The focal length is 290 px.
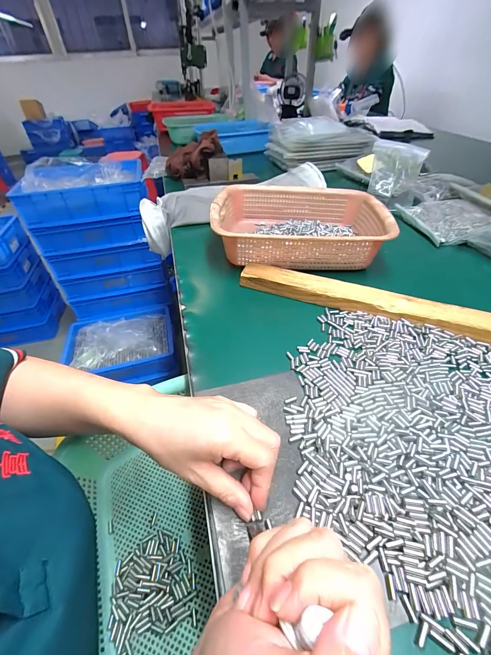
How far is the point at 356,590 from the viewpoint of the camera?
11.6cm

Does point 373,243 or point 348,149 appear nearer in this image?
point 373,243

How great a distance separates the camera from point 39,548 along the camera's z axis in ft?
0.595

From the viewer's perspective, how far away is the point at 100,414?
0.792 feet

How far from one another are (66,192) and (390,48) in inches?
71.68

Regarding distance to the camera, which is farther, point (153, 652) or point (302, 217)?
point (302, 217)

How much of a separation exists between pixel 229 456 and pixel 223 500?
1.48 inches

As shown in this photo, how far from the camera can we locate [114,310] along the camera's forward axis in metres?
1.230

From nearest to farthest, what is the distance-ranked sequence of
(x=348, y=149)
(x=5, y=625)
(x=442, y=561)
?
(x=5, y=625)
(x=442, y=561)
(x=348, y=149)

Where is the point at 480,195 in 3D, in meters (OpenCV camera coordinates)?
(0.500, -0.281, 0.616)

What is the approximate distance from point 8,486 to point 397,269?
2.158 ft

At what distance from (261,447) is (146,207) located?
579mm

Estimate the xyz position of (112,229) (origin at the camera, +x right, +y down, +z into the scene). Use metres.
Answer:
(-0.471, -0.346, 1.026)

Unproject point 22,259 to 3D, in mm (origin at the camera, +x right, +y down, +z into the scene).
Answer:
(-958, -292, 1250)

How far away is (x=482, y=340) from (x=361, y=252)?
0.196 m

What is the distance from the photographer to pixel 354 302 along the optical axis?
0.398 metres

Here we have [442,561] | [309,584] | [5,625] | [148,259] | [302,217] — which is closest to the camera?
[309,584]

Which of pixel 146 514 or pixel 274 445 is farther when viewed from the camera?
pixel 146 514

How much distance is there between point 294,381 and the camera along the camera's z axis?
0.322m

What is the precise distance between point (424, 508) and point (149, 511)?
29.7cm

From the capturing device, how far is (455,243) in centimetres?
54.2

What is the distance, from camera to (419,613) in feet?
0.616

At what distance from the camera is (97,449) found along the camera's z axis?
37.2 cm
